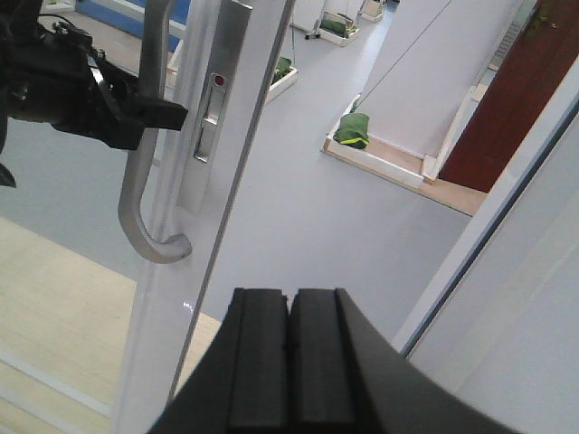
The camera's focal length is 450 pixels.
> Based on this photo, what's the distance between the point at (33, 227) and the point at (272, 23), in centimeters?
The distance is about 129.0 centimeters.
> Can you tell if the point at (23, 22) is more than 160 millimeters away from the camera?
Yes.
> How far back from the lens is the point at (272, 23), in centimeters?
Its depth is about 35.6 centimeters.
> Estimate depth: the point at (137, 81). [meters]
0.353 meters from the camera.
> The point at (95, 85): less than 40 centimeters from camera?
Yes.
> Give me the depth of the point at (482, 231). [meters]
0.395 meters or so.
